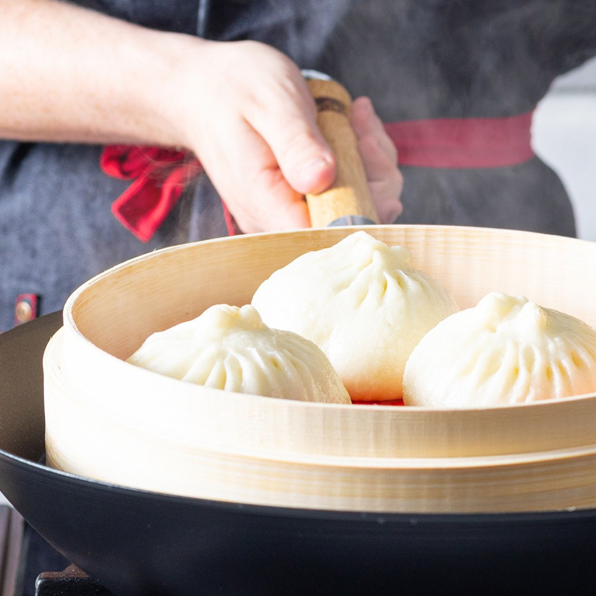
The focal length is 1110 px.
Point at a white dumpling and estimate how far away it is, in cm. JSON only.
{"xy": [243, 356], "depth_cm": 46.0}
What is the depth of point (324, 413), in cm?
41.6
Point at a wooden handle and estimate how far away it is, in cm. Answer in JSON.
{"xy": [344, 156], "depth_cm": 65.9}
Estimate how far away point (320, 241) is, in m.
0.60
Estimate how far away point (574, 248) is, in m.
0.57
